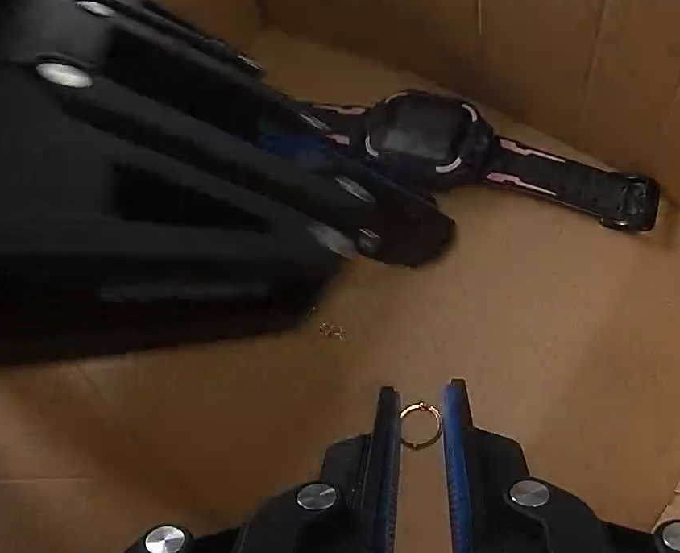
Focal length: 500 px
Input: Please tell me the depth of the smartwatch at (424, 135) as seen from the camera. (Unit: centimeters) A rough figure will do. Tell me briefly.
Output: Measured from the camera, the smartwatch at (424, 135) is 19cm away.
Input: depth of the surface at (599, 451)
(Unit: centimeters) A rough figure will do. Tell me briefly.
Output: The z-distance from the camera to the surface at (599, 451) is 15cm.
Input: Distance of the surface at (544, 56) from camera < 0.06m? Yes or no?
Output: No.
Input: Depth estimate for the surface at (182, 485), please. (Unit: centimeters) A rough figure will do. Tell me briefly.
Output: Seen from the camera, the surface at (182, 485) lies at a depth of 19cm.
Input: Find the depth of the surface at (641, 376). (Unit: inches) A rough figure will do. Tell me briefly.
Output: The surface at (641, 376) sits 6in from the camera.
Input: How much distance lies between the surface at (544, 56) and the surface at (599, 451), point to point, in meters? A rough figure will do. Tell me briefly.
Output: The segment joining the surface at (544, 56) and the surface at (599, 451) has a length of 0.14m.
